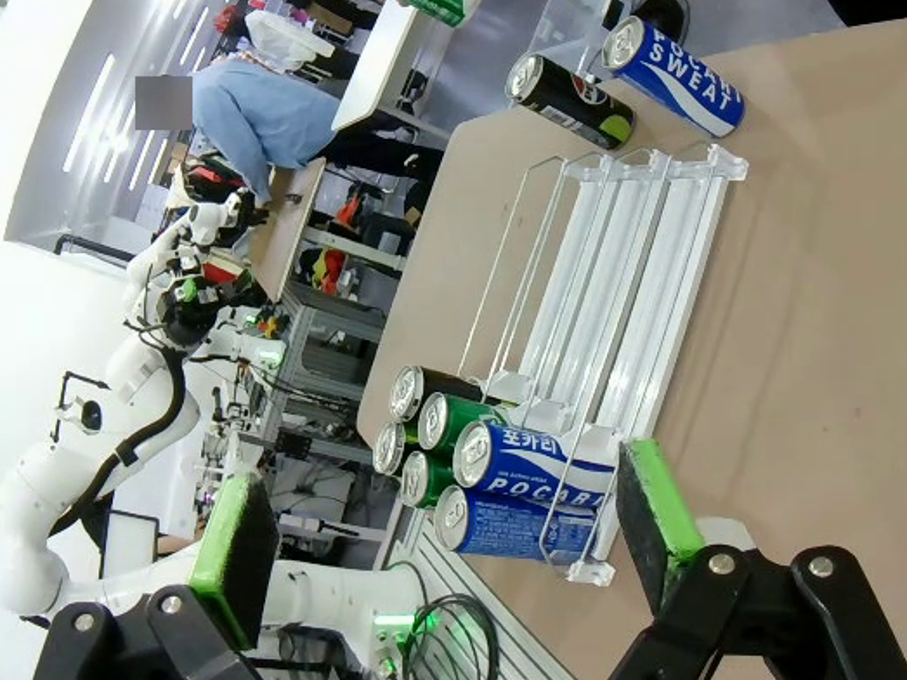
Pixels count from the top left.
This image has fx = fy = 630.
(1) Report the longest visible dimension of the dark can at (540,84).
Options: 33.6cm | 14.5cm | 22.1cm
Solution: 14.5cm
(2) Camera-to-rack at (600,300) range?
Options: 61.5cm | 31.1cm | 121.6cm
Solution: 61.5cm
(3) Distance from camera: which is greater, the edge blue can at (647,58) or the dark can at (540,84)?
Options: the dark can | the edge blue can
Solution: the dark can
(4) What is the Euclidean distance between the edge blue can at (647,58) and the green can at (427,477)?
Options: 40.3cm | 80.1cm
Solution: 40.3cm
